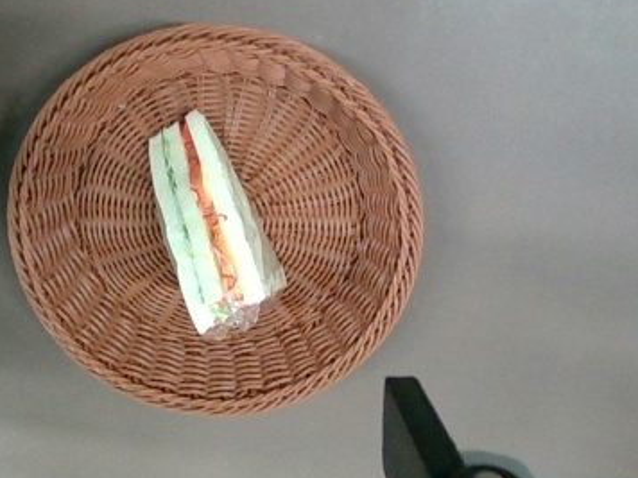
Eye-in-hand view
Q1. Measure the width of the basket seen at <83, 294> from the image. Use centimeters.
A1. 29.2 cm.

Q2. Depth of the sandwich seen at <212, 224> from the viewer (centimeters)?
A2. 44.9 cm.

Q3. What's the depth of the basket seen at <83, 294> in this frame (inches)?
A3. 21.0 in.

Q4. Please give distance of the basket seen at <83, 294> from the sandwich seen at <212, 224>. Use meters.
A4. 0.151 m.

